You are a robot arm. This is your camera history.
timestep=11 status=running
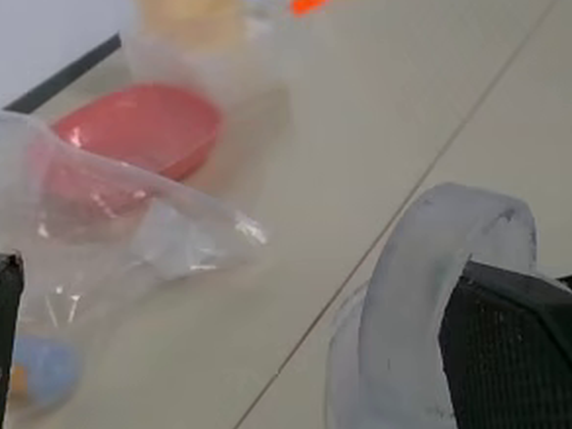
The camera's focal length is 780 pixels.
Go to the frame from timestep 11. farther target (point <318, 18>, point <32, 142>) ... point <318, 18>
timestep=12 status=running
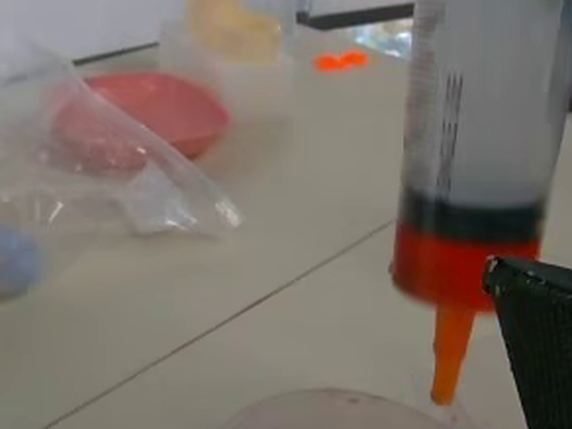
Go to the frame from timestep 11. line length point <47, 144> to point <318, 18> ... 33.4cm
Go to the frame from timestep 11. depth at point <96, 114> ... 57.9cm
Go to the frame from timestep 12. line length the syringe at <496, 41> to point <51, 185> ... 37.1cm
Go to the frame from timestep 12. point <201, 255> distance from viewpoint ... 49.7cm
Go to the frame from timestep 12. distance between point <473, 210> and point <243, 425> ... 9.8cm
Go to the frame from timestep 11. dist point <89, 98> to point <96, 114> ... 11.4cm
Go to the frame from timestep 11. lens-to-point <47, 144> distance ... 50.4cm
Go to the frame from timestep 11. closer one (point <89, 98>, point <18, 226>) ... point <18, 226>
